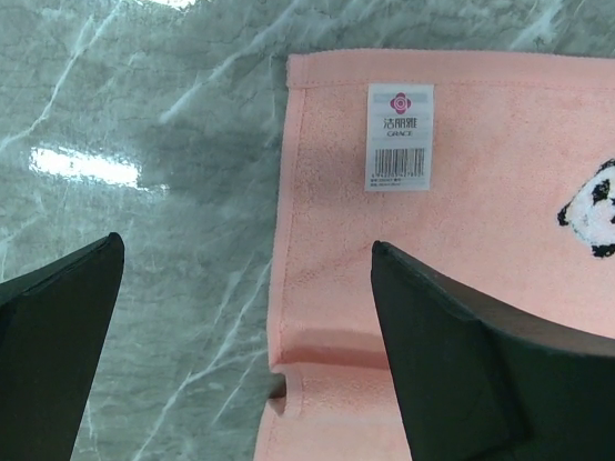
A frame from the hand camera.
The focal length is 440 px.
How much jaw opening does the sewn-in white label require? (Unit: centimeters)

3.1 centimetres

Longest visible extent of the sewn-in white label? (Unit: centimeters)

5.1 centimetres

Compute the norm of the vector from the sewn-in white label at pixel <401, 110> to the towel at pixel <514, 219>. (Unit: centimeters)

8.9 centimetres

